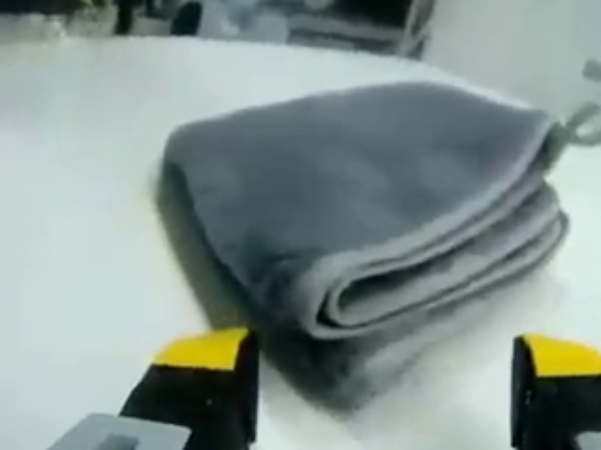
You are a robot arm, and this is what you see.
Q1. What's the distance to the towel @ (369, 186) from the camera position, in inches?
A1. About 6.4 inches.

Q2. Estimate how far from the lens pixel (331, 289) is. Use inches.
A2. About 4.6 inches.

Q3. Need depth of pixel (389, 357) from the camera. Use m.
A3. About 0.129 metres.

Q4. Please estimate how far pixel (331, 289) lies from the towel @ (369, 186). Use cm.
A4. About 6.2 centimetres.

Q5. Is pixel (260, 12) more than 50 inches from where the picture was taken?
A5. Yep.

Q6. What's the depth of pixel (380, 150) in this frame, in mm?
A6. About 187 millimetres.

